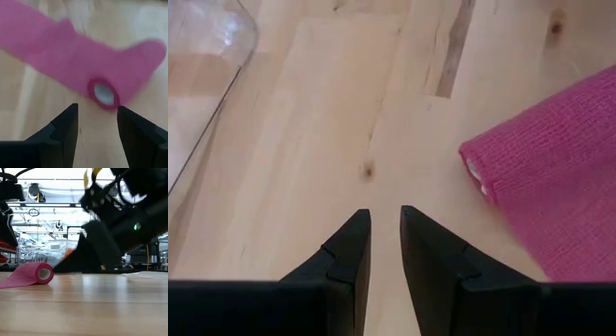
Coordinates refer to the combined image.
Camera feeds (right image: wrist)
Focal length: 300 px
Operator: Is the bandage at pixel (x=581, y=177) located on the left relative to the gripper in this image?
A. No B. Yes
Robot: A. No
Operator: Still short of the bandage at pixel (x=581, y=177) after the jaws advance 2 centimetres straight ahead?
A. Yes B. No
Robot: A. Yes
